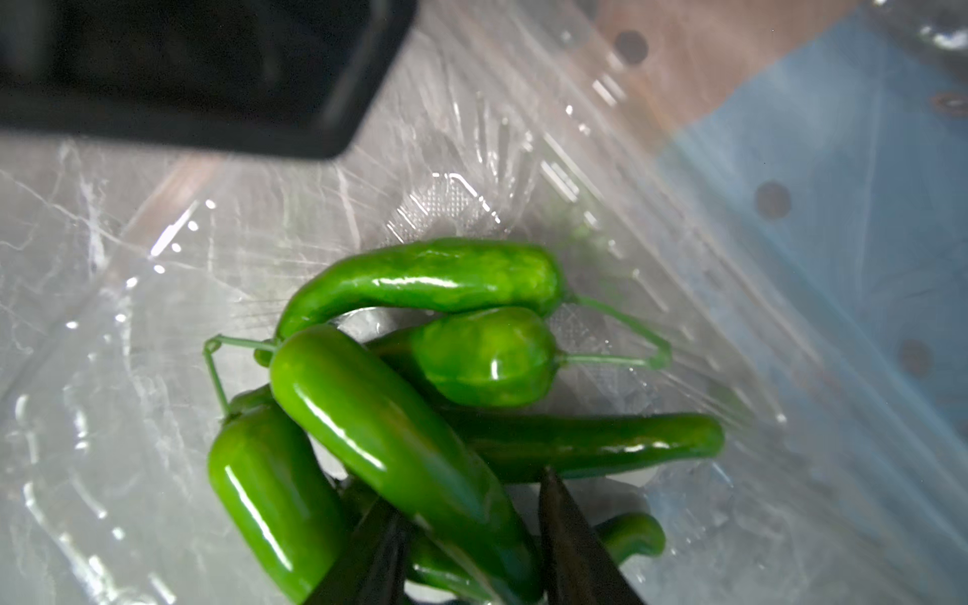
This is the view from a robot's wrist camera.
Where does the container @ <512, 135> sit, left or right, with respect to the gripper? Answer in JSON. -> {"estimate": "right"}
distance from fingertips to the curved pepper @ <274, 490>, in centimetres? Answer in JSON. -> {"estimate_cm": 5.5}
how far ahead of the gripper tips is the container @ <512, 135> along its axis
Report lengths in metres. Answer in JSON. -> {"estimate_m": 0.056}
